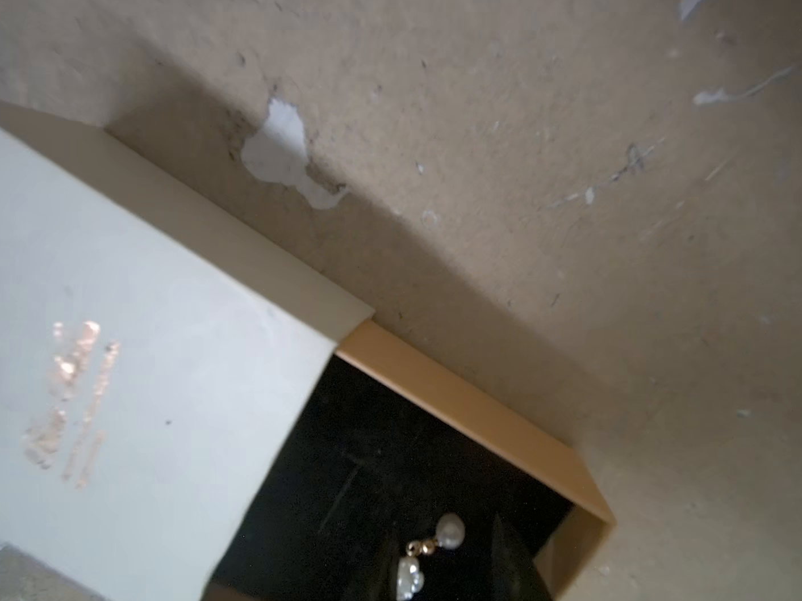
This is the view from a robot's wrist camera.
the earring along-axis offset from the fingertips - 0.9 cm
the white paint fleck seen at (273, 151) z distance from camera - 10.7 cm
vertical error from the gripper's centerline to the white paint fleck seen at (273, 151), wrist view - 8.3 cm up
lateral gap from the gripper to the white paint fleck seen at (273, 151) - 4.9 cm left
